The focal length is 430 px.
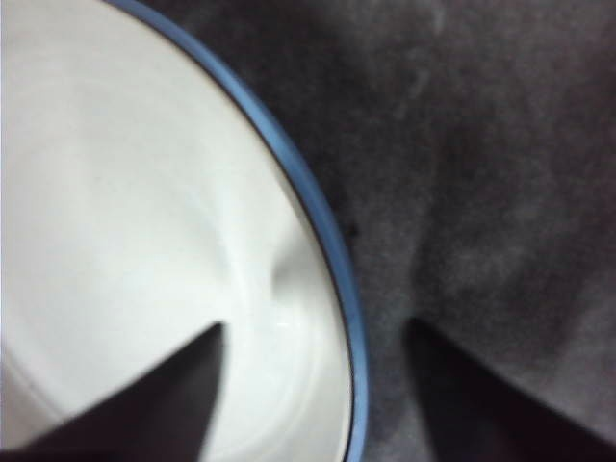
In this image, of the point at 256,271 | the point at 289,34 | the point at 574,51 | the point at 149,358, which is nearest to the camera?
the point at 574,51

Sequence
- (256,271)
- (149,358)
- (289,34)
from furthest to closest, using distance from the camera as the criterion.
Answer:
1. (149,358)
2. (256,271)
3. (289,34)

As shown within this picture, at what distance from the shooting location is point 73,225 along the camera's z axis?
171mm

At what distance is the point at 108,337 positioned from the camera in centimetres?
18.1

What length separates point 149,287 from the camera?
6.42 inches

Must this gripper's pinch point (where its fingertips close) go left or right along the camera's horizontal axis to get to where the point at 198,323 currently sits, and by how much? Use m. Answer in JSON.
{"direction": "left", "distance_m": 0.043}

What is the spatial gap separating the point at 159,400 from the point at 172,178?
80 millimetres

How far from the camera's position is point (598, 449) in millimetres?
65

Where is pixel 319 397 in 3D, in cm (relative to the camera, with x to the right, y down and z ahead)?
(0.1, 5.4, 13.9)

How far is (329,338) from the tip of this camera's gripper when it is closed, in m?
0.009

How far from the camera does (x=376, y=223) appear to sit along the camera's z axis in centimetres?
12.3

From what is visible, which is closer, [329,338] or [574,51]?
[574,51]

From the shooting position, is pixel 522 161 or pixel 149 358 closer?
pixel 522 161

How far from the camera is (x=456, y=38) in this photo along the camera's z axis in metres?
0.10

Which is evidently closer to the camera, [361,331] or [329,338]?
[361,331]

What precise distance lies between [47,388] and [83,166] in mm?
117

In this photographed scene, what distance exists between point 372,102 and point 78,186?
0.12 metres

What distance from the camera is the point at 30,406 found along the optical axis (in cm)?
20.5

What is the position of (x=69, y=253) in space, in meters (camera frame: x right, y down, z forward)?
(-0.100, 0.010, 0.177)

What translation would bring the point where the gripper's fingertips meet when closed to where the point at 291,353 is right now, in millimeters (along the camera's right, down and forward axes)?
(-9, 11, 19)

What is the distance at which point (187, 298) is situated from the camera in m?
0.16

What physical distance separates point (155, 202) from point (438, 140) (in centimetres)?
9.6

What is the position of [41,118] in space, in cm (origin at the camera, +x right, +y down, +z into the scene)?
(-9.7, -3.9, 15.5)

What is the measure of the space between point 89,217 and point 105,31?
7.1 cm

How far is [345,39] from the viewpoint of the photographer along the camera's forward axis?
11.2 centimetres

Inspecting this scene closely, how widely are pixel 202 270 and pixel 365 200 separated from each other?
63mm

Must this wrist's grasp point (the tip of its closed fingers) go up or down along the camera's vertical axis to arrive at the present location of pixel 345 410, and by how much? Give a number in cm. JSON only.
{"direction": "down", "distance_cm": 2.1}
